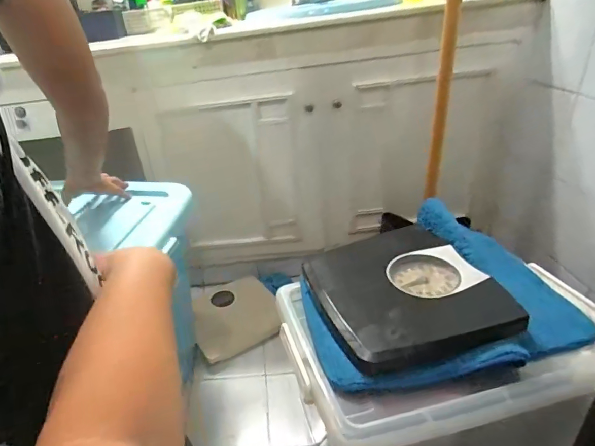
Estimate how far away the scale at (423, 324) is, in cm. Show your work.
Opposite edges: (340, 342), (504, 288)
True size ≈ 32.6 cm
Size in the image = √((504 − 340)² + (342 − 288)²) = 173 px
Focal length ≈ 390 px
Distance from the camera = focal length × true size / size in the image = 390 × 32.6 / 173 = 73.5 cm
